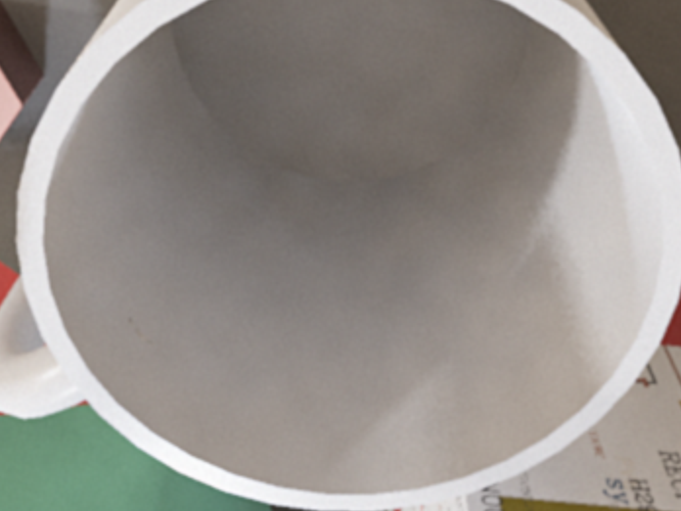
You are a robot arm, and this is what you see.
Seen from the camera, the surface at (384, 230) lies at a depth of 20 cm.
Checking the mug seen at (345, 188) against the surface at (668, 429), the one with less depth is the surface at (668, 429).
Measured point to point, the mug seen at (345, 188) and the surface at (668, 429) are 8 cm apart.
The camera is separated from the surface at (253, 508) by 26 cm.
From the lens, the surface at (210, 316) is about 16 cm away.
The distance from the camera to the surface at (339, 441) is 15 cm.
